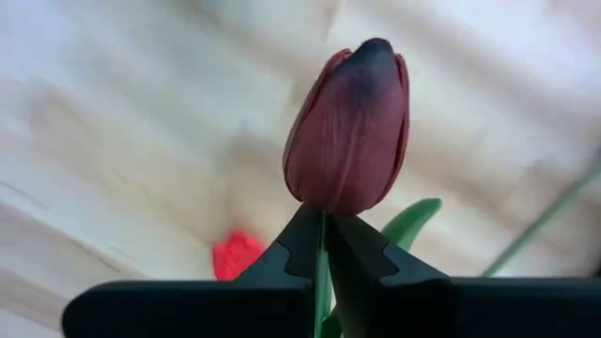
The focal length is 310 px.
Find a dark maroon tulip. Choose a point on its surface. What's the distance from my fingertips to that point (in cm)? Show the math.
Where the fingertips would meet: pixel (328, 217), depth ≈ 10.9 cm
Dark maroon tulip: pixel (347, 139), depth ≈ 8.7 cm
Forward = object depth - fingertip depth = 8.7 - 10.9 = -2.2 cm
Right of the fingertips ≈ 0.3 cm
Down from the fingertips ≈ -2.6 cm
Straight-line distance = √(forward² + right² + down²) = √((-2.2)² + 0.3² + (-2.6)²) = 3.4 cm
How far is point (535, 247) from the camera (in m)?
0.245
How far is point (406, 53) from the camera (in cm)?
22.6
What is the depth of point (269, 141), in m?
0.229
